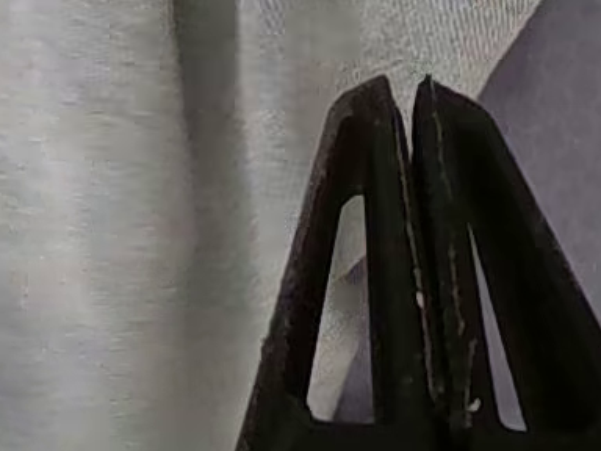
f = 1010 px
Operator: what depth is the point at <224, 259> at
Tell me briefly.
Robot: Estimated at 21.2 centimeters.
Operator: Camera-to-point at <80, 82> range? Tell me briefly.
Robot: The depth is 19.8 centimeters.
Operator: Check whether the distance from the camera to the point at <55, 213> is below 10 centimeters.
Robot: No
Operator: Range to the point at <208, 420>? Tell me briefly.
Robot: The depth is 22.4 centimeters.
Operator: Camera distance of the point at <157, 292>? Tell me briefly.
Robot: 21.2 centimeters or so.
Operator: Camera-to-point at <63, 191> range? Tell me briefly.
Robot: I'd say 21.0 centimeters.
Operator: Kindly provide the distance between the point at <63, 191> and the point at <191, 256>. Tell me briefly.
Robot: The distance is about 3.0 centimeters.
Operator: How far is it from the point at <55, 213> over to the point at <80, 82>? Tell me briefly.
Robot: About 3.1 centimeters.
